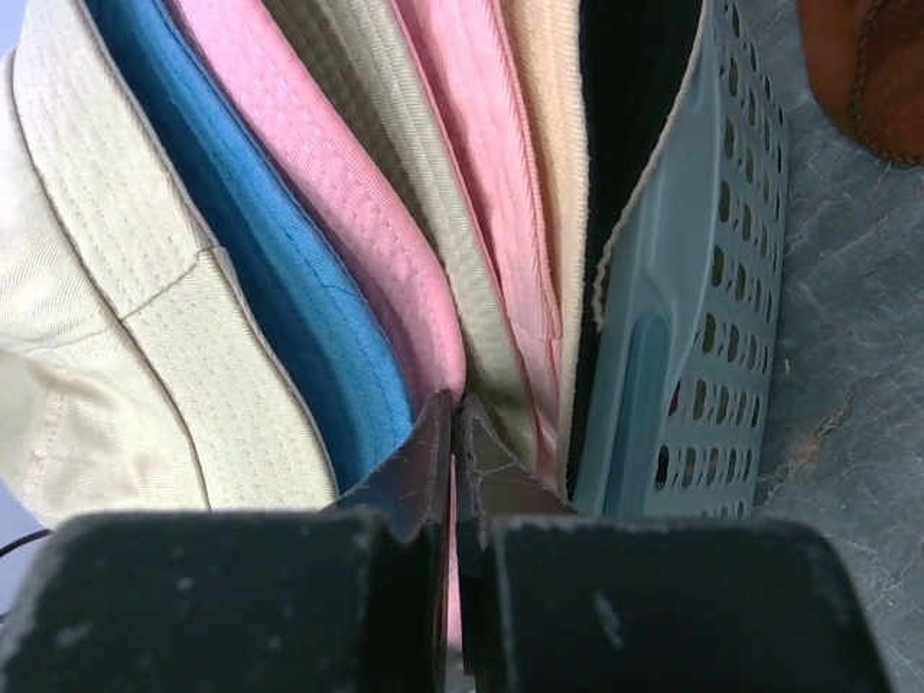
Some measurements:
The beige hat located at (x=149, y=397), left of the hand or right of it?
left
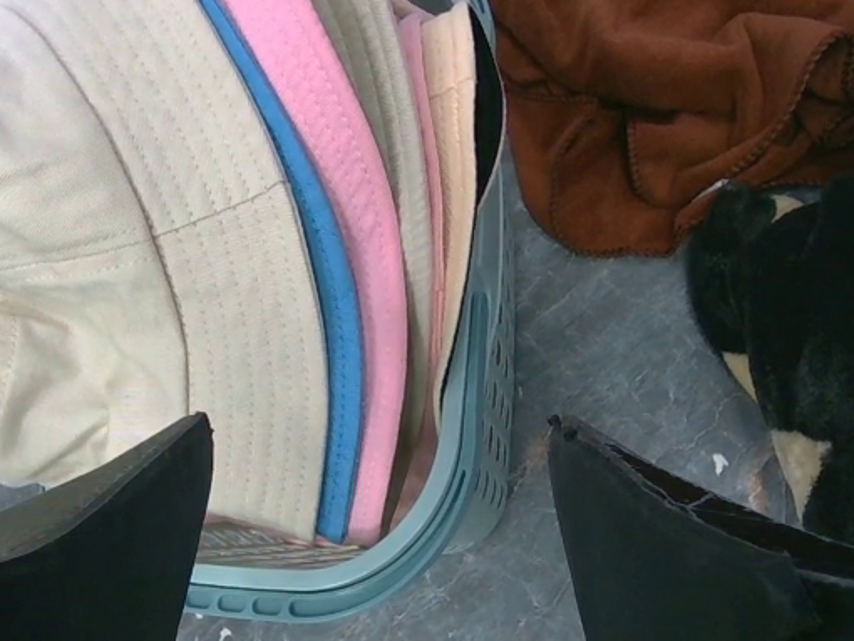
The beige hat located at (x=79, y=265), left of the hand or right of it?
left
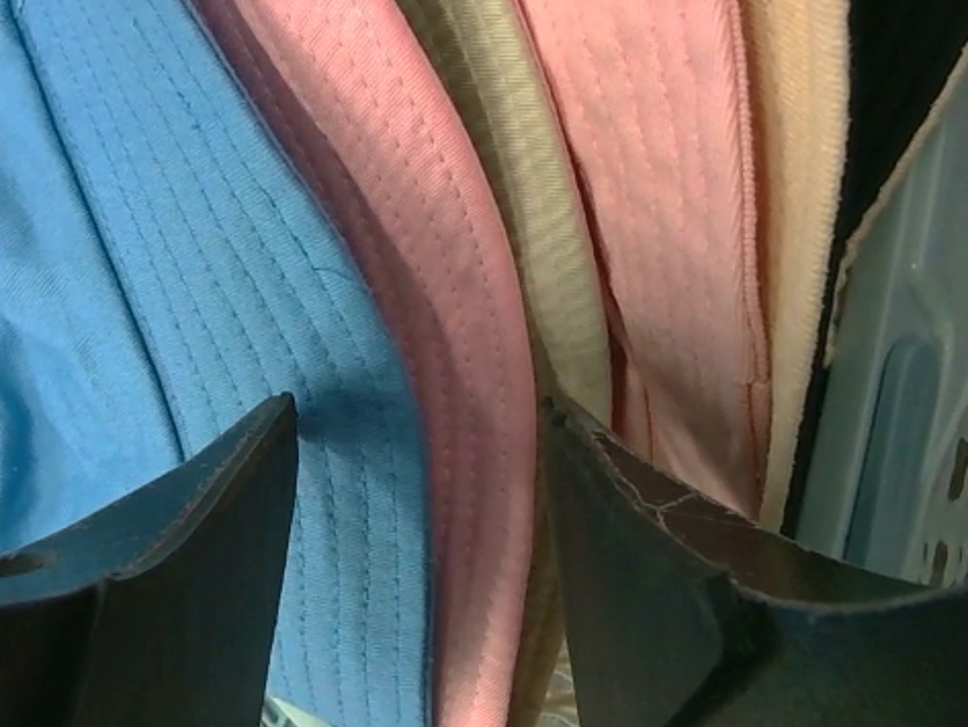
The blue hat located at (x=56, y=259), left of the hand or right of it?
left
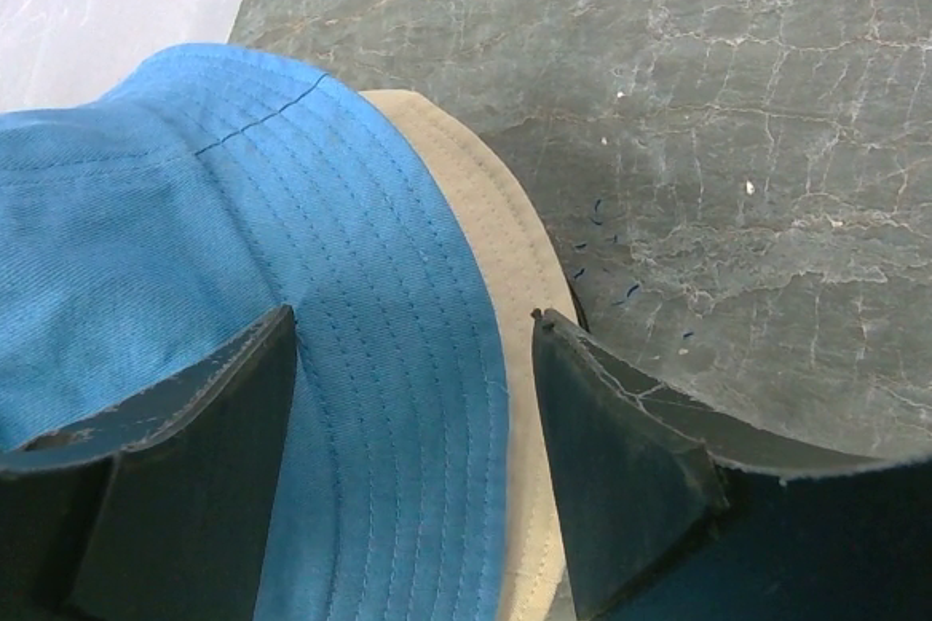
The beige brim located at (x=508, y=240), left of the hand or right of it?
right
